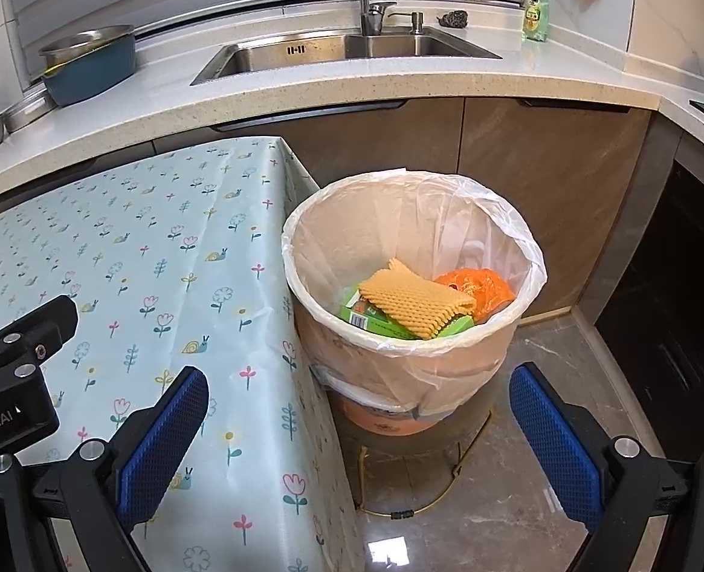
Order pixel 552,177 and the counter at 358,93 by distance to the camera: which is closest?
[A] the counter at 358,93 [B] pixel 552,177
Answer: A
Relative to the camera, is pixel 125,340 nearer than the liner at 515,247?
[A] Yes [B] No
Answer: A
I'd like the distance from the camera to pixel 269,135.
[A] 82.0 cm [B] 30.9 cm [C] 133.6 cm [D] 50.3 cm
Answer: D
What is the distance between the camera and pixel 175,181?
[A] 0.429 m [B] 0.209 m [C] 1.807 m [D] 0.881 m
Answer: A
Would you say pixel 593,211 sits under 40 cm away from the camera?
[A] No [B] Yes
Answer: A
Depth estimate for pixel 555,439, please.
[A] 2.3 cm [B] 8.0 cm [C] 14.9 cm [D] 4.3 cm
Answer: B
